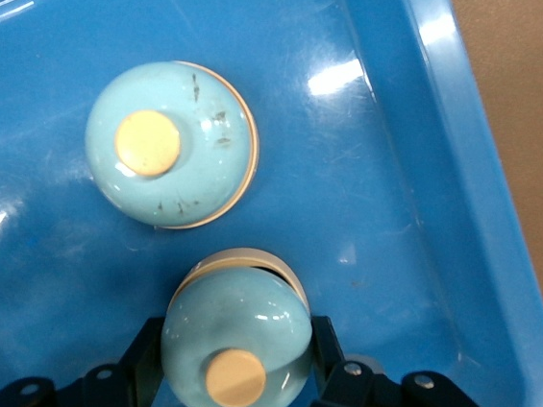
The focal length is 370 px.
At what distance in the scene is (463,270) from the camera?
144 mm

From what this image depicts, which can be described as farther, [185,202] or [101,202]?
[101,202]

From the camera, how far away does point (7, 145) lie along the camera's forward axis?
0.156 meters

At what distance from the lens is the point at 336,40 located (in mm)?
151

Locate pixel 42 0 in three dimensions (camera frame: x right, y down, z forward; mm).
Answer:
(-95, -84, 149)

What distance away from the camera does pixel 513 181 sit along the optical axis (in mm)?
160

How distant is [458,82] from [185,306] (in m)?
0.122

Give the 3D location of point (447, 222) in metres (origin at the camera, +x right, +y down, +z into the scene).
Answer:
(0.067, 0.007, 0.142)

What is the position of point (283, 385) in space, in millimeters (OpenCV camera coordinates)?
(4, 63, 130)

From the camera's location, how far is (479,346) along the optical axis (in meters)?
0.153

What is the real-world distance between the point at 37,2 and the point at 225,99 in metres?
0.096

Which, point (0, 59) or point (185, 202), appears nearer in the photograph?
point (185, 202)

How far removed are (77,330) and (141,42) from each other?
13.0 centimetres

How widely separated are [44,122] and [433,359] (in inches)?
7.79

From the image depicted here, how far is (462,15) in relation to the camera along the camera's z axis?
0.152 m

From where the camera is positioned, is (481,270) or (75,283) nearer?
(481,270)

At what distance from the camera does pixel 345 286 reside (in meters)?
0.164

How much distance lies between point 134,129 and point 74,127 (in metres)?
0.057

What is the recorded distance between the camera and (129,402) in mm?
94

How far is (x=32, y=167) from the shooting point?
0.158 m

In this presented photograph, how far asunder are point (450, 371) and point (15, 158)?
0.695 ft
